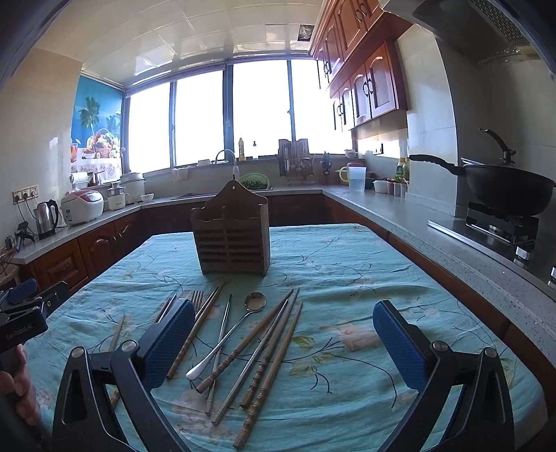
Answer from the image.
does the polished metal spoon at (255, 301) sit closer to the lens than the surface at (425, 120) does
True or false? true
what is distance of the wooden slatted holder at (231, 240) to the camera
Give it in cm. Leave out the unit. 37.9
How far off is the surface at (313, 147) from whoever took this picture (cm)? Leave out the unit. 189.4
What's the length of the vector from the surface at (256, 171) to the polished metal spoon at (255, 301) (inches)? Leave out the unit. 65.4
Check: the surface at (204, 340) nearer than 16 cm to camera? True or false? false
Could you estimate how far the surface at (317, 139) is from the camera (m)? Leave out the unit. 1.876
